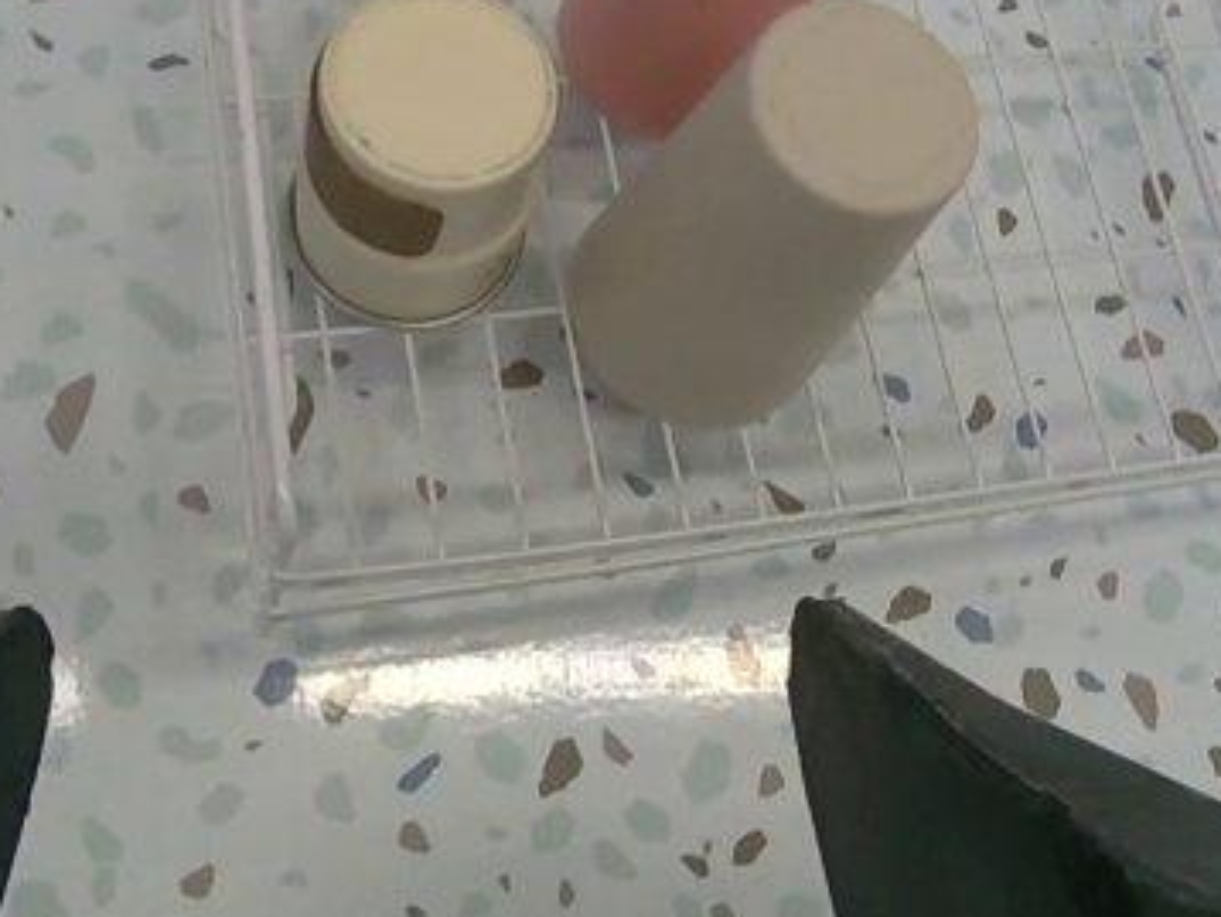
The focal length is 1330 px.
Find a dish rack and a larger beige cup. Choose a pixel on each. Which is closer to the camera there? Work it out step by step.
Dish rack: pixel (1212, 260), depth: about 54.3 cm
Larger beige cup: pixel (758, 233), depth: about 33.1 cm
Compare the depths: 33.1 < 54.3
Answer: larger beige cup
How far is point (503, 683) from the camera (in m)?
0.437
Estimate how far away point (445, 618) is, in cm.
44.0
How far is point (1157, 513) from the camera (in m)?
0.502
